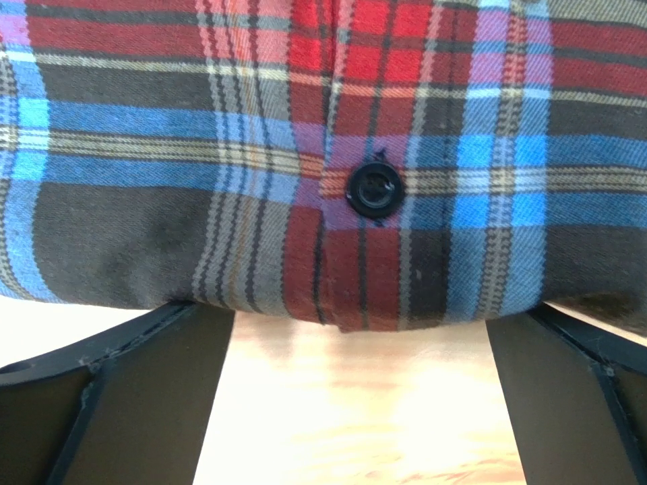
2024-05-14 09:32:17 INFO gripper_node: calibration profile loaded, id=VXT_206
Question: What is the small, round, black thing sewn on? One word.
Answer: Button

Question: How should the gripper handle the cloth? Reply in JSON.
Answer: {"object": "cloth", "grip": "gentle pinch on a fold", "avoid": "pulling hard or snagging the fabric"}

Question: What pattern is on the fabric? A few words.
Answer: Multicolored plaid

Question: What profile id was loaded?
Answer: The loaded calibration profile id was VXT_206.

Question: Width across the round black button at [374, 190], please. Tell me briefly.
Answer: About 1.4 cm across.

